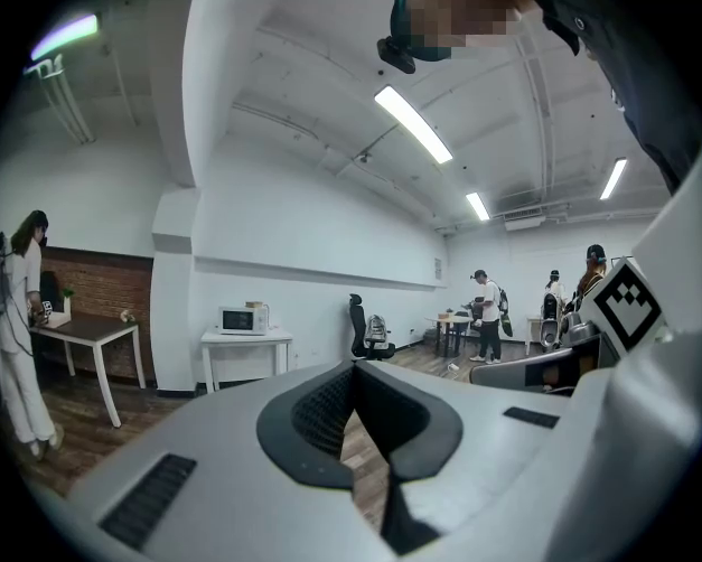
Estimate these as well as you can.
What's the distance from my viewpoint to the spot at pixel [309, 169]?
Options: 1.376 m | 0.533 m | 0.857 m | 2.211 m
2.211 m
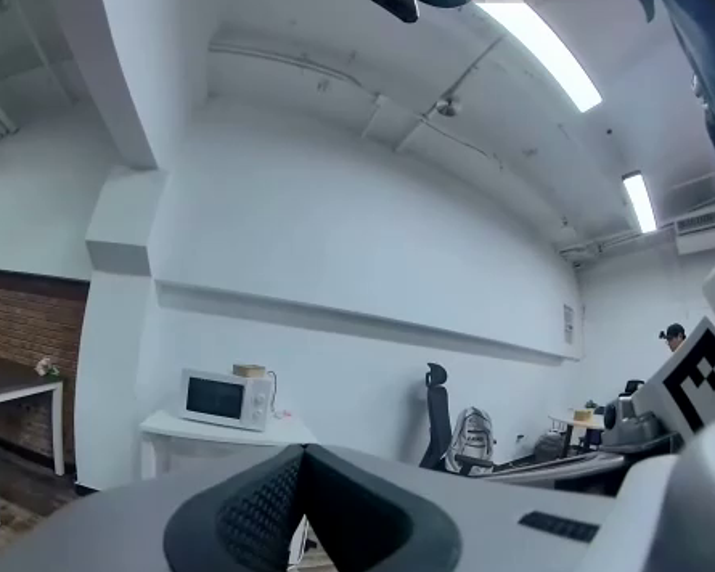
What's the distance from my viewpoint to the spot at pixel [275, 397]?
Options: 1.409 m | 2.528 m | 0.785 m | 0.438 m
1.409 m
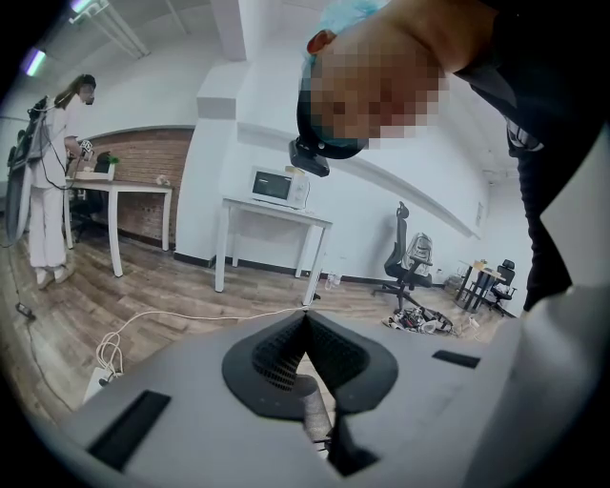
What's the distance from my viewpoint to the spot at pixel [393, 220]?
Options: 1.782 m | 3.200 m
1.782 m
